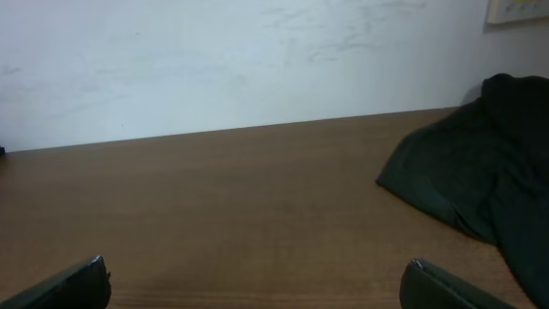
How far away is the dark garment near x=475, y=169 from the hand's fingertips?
414 mm
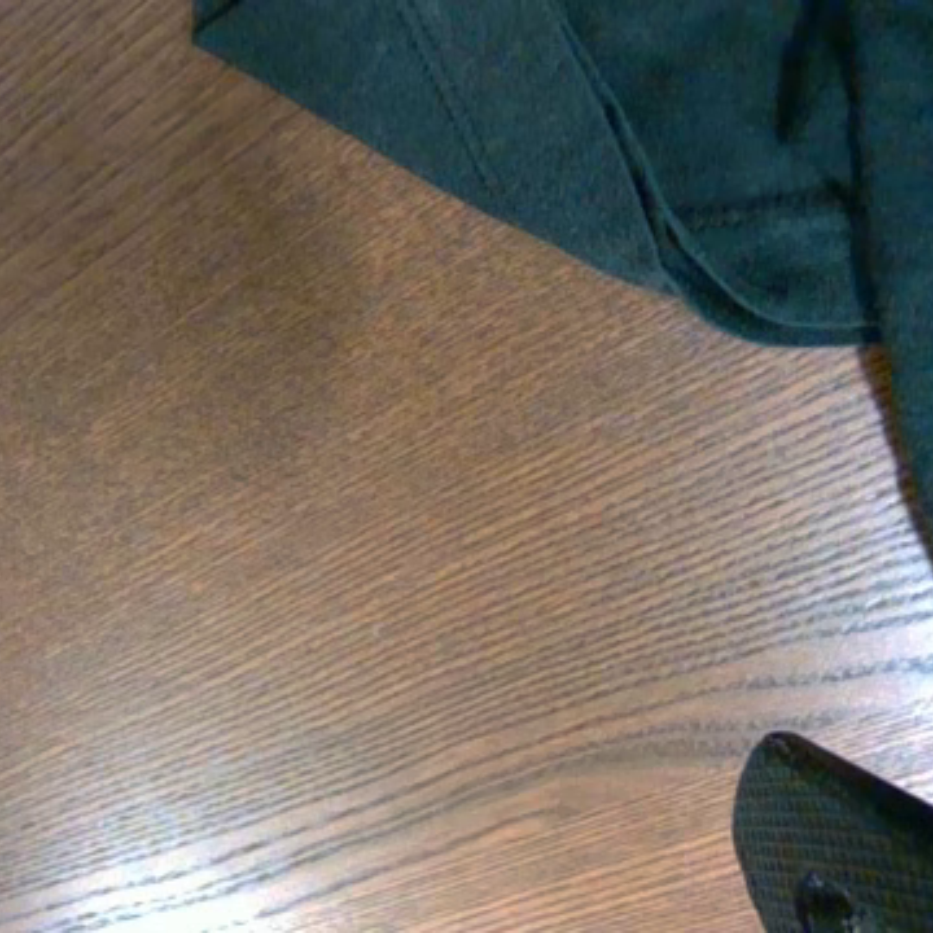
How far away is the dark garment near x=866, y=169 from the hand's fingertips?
138 mm
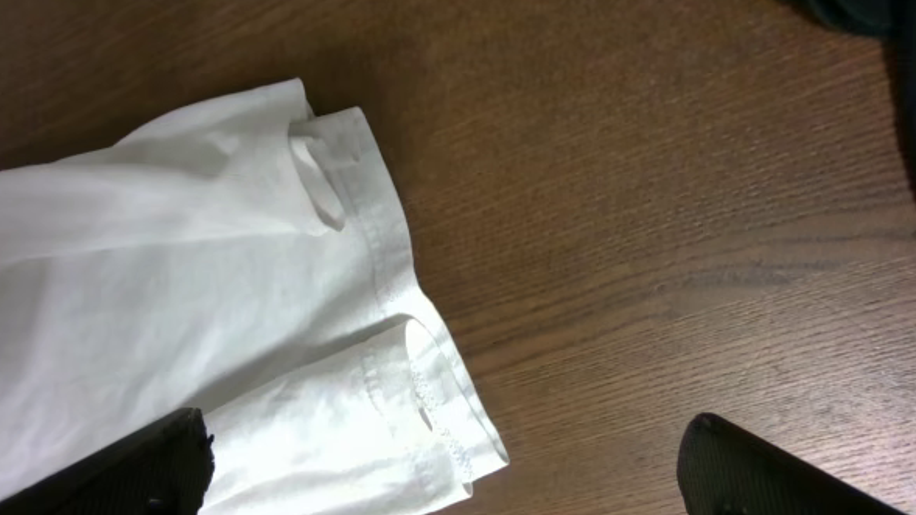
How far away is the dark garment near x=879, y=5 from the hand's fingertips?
214 mm
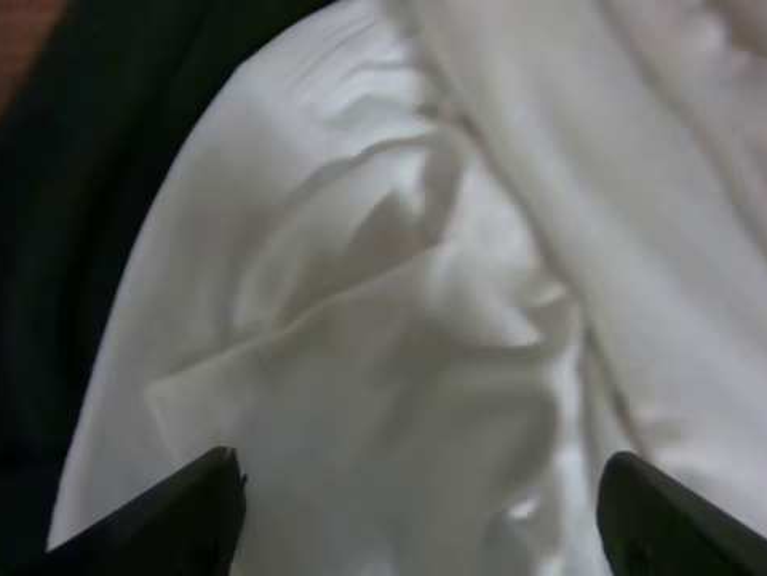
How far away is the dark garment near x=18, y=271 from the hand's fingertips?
86 mm
